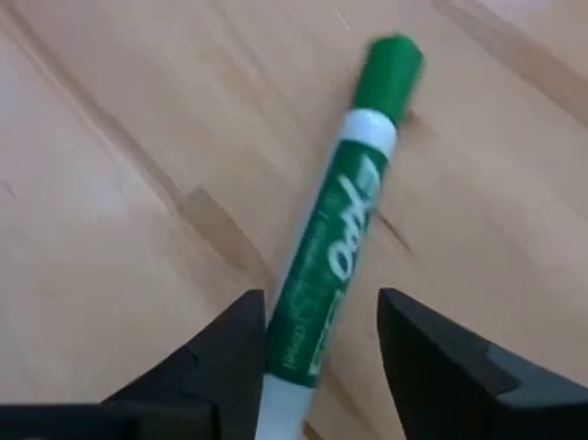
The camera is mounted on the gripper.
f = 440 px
<question>sideways and vertical correction to aim the gripper at the green marker at (328, 273)? Tell me briefly.</question>
<answer>About 0.1 cm to the left and 0.9 cm up.</answer>
<question>How far does the green marker at (328, 273) lie from the point of view of this shot? Tell me briefly.</question>
<answer>Depth: 10.8 cm.</answer>
